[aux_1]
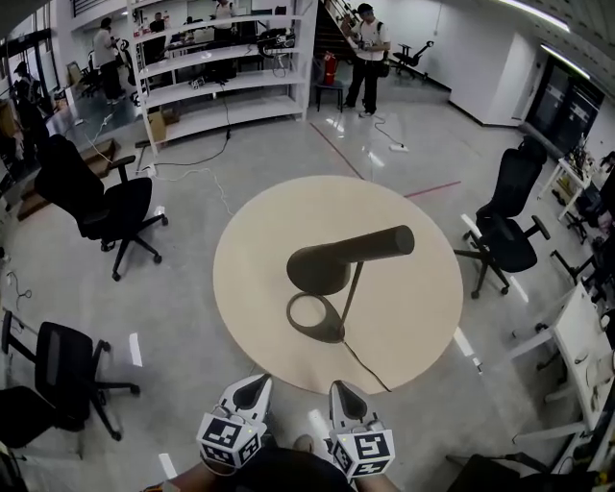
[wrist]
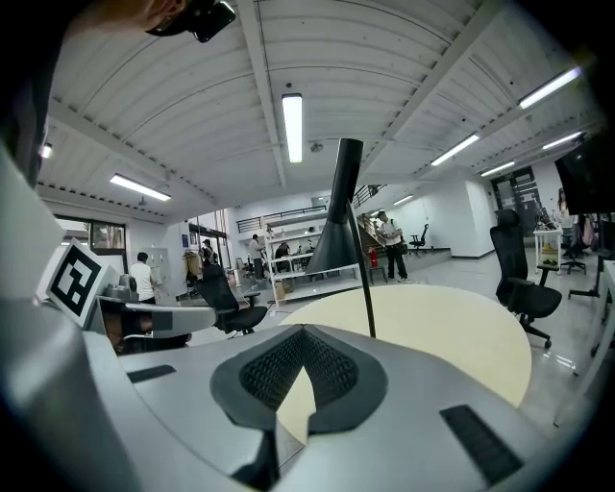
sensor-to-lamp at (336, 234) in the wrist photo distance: 0.31 meters.
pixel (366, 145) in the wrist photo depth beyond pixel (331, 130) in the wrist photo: 0.46 meters.
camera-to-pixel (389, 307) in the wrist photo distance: 0.68 meters.
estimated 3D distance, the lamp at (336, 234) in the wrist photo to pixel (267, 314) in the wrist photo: 2.87 meters.
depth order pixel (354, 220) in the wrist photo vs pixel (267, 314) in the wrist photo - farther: Pixel (267, 314) in the wrist photo.
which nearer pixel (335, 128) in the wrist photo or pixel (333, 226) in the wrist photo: Pixel (333, 226) in the wrist photo.
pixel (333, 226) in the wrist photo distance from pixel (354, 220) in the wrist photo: 0.05 meters.
